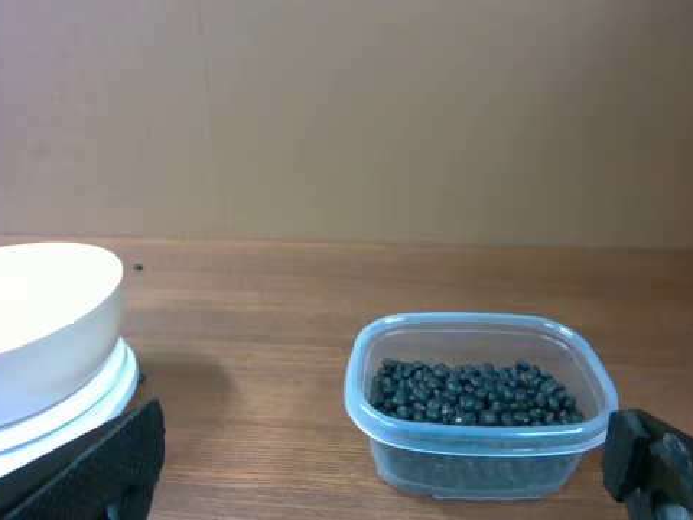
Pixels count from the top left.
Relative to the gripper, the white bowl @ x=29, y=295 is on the left.
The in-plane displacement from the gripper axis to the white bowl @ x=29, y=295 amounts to 30.0 cm left and 11.4 cm down.
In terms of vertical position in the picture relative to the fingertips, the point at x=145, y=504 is further down.
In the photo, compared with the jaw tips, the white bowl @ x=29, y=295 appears higher.
